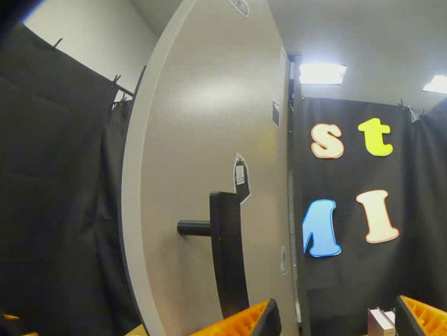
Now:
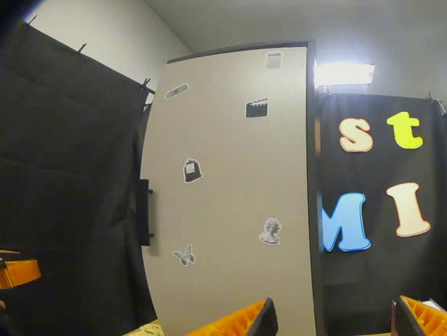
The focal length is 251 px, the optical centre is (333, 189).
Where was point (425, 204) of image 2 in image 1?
[394, 211]
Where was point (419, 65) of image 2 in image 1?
[391, 69]
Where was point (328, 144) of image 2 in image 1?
[300, 150]
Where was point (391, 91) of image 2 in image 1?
[362, 95]
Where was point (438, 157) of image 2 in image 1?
[407, 164]
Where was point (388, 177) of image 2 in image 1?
[358, 184]
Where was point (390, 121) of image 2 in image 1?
[361, 127]
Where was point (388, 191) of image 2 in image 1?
[358, 198]
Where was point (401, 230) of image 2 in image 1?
[370, 237]
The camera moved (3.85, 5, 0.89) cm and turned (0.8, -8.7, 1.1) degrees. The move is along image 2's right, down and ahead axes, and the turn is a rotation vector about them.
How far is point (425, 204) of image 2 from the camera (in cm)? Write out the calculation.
In image 1: (394, 211)
Lens distortion: too large to triangulate
Depth: about 110.7 cm
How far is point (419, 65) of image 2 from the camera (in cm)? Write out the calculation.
In image 1: (391, 69)
Lens distortion: too large to triangulate
Depth: about 243.8 cm
